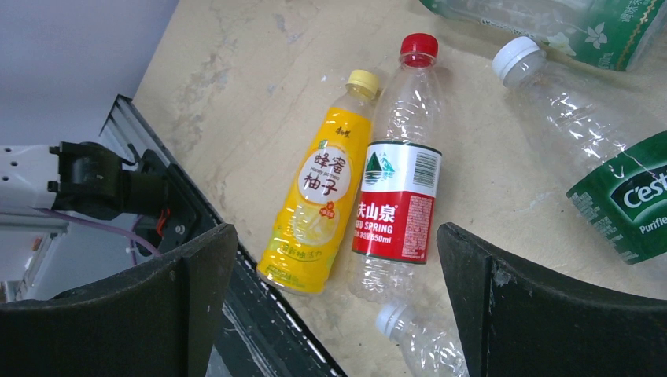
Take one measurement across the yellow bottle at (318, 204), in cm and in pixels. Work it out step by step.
Actual span ≈ 21.5 cm
Edge pixels: (285, 289), (371, 74)
Apparent span = √((371 - 285)² + (289 - 74)²) = 232 px
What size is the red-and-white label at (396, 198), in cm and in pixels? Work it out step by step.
Actual span ≈ 8.7 cm
Edge pixels: (388, 258), (405, 145)
Apparent span = √((405 - 388)² + (258 - 145)²) = 114 px
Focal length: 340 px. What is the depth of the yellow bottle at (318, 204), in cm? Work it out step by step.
Distance from the camera = focal length × actual span / apparent span = 340 × 21.5 / 232 = 31.5 cm
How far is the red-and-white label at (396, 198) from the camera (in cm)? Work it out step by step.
Distance from the camera = focal length × actual span / apparent span = 340 × 8.7 / 114 = 25.9 cm
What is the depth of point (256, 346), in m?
0.388
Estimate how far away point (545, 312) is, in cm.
7.2
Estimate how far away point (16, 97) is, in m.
0.571
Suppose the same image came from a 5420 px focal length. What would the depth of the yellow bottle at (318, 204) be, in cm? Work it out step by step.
Distance from the camera = focal length × actual span / apparent span = 5420 × 21.5 / 232 = 502.3 cm
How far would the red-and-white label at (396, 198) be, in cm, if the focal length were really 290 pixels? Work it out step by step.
Distance from the camera = focal length × actual span / apparent span = 290 × 8.7 / 114 = 22.1 cm
